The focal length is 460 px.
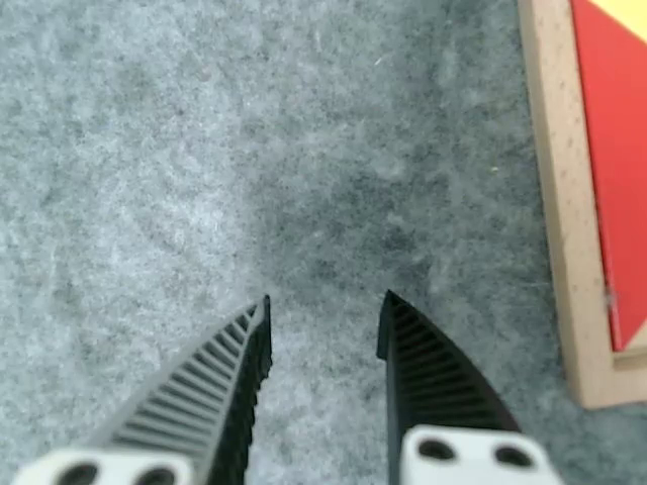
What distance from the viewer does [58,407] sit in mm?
148

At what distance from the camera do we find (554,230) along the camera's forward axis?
12.8 cm

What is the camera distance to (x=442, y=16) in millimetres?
127

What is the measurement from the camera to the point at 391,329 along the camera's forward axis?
0.110 m

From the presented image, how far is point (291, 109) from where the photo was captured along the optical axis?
0.132 meters

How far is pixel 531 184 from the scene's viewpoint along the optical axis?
13.0cm

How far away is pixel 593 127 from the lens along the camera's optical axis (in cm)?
12.0

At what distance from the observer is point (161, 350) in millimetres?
143

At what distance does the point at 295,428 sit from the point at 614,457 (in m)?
0.095

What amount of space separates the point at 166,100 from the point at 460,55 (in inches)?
3.34

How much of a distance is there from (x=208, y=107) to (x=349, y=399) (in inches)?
3.82

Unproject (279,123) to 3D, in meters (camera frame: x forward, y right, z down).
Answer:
(0.133, -0.012, -0.035)

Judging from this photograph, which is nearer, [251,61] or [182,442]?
[182,442]

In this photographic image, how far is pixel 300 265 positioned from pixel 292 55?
60 millimetres

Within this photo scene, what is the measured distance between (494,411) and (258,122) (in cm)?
9.6

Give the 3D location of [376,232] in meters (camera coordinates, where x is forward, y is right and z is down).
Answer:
(0.134, 0.017, -0.004)

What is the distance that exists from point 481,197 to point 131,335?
11.4 centimetres

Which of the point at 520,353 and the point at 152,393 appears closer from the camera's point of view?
the point at 152,393

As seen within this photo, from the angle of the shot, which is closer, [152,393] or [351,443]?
[152,393]

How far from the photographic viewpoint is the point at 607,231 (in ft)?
0.402

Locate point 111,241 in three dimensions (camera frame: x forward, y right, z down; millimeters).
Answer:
(140, -64, -1)
